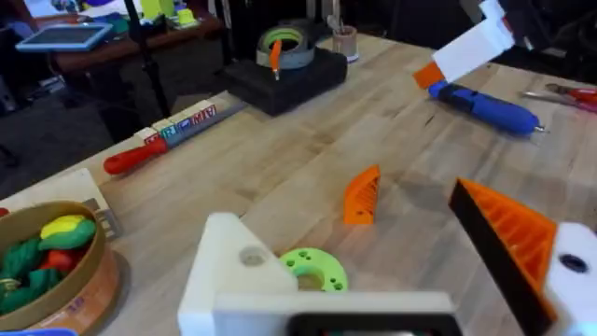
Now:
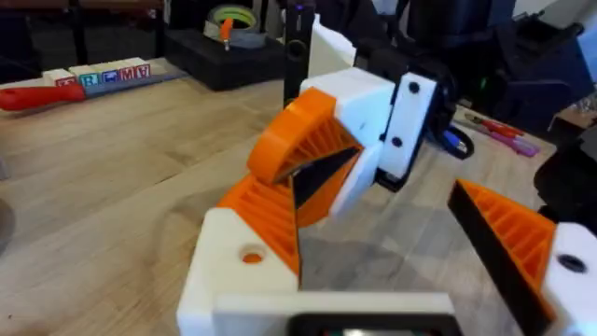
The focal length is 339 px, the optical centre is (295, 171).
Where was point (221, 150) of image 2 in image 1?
[283, 180]
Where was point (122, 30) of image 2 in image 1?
[194, 46]
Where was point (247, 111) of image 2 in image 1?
[304, 132]
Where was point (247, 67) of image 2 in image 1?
[299, 87]
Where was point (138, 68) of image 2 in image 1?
[205, 110]
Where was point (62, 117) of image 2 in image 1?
[153, 170]
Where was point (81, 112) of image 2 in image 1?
[166, 163]
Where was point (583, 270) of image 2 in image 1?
on the gripper
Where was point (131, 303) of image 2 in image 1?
out of view
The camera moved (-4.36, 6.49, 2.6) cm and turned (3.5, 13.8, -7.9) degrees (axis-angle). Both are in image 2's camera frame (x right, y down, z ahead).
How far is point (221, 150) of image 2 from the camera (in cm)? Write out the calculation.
Match in image 1: (283, 180)
Lens distortion: small
Corrected for the turn = (283, 180) rotated by (-3.5, -13.8, 7.9) degrees = (196, 194)
Disparity in y = 194 - 150 = 44 px
Pixels from centre = 194 - 171 = 23 px
Depth = (focal length * move down - pixels from centre * move ahead) / disparity = (339 * 6.49 - 23 * 2.6) / 44 = (2200.11 - 59.8) / 44 = 2140.31 / 44 = 48.6 cm
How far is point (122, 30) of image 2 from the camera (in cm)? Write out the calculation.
Match in image 1: (194, 46)
Lens distortion: small
Corrected for the turn = (194, 46) rotated by (-3.5, -13.8, 7.9) degrees = (119, 38)
Disparity in y = 38 - 30 = 8 px, too small to triangulate
Depth ≈ 293.6 cm
